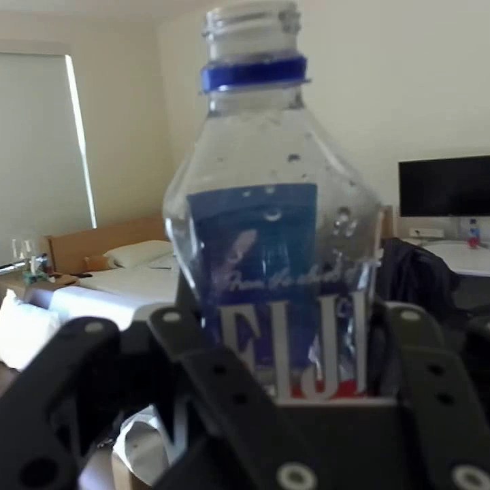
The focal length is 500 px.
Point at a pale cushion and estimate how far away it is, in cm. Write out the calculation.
Pixel: (29, 324)
Edges: (4, 364), (35, 306)
Size in pixels = √((35 − 4)² + (364 − 306)²) = 66 px
Actual size ≈ 37.7 cm
Depth = focal length × actual size / size in pixels = 500 × 37.7 / 66 = 285.6 cm
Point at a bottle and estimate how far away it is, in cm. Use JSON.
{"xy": [271, 208], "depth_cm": 12.1}
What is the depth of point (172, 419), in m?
0.11
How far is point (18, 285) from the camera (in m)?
3.19
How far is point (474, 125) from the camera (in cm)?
316.3
